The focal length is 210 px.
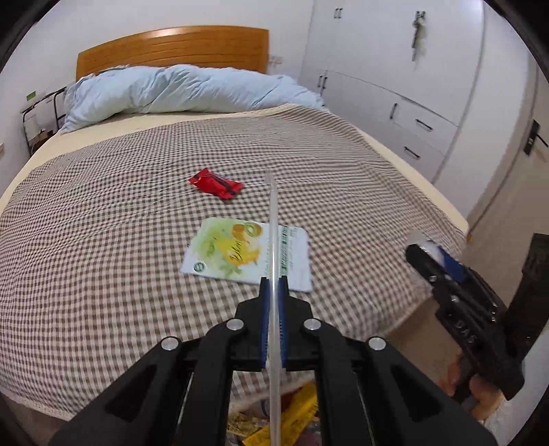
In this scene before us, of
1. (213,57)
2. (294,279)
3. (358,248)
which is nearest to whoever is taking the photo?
(294,279)

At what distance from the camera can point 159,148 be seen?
19.87 inches

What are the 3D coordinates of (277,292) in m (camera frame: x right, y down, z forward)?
(0.003, 0.033, 0.109)

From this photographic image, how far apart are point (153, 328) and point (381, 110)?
1561 mm

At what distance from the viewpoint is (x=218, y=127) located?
63.6 centimetres

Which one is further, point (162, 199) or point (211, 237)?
point (162, 199)

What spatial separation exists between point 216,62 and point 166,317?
192.8 cm

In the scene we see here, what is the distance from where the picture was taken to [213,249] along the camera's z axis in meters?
0.281

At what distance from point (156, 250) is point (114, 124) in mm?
878

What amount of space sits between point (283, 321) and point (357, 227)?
33.3cm

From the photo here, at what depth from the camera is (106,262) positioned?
9.09 inches

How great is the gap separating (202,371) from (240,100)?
0.921m

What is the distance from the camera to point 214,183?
36.7 cm

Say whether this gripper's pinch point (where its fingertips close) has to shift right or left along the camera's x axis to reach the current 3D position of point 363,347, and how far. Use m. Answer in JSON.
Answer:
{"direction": "right", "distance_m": 0.035}

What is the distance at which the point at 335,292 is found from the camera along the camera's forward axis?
26.6cm

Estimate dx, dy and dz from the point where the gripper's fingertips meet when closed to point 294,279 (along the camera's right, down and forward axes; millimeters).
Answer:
(29, 28, 136)

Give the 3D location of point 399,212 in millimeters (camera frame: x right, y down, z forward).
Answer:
(302, -44, 434)

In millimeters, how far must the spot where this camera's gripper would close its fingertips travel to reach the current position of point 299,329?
55

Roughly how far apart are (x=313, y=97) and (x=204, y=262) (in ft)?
3.073

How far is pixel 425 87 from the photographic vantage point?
29.06 inches

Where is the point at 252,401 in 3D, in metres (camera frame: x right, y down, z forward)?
(-0.023, 0.203, 0.190)

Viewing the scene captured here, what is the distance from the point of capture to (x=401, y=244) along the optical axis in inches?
14.07

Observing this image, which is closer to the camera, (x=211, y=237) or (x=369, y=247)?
(x=211, y=237)

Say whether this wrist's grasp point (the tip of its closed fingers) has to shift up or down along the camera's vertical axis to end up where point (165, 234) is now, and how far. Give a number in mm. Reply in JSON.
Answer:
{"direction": "up", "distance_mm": 30}

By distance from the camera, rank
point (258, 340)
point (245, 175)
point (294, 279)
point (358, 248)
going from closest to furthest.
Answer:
point (258, 340) < point (294, 279) < point (358, 248) < point (245, 175)

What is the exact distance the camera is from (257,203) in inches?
14.96

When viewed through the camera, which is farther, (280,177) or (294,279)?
(280,177)
